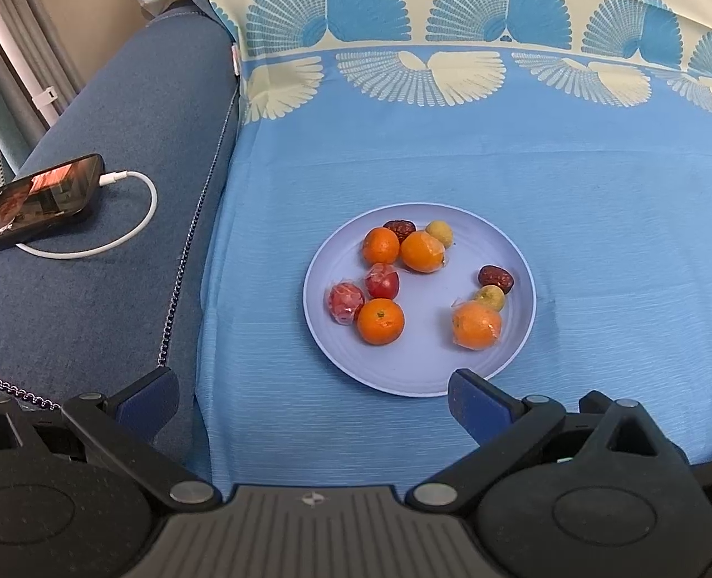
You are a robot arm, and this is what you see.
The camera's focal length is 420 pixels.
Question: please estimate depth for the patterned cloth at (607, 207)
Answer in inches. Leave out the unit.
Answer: 16.3

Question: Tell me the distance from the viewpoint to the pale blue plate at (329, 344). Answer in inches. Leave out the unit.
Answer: 13.3

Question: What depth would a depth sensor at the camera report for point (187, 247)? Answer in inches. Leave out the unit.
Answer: 14.9

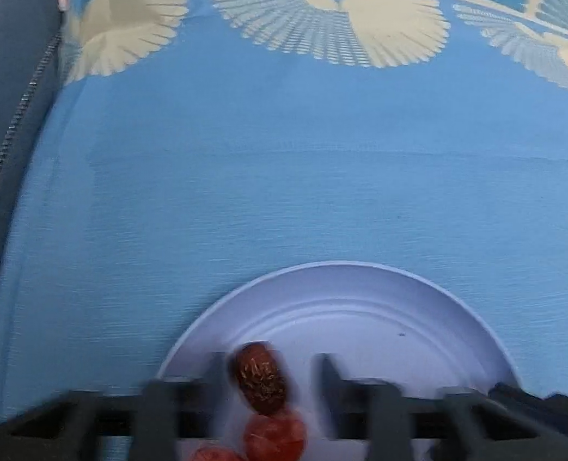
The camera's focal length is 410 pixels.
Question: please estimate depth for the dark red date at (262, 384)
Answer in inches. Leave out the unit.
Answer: 5.5

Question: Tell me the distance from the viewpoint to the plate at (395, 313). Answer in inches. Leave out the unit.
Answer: 8.7

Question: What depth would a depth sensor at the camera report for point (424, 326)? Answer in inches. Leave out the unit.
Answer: 8.5

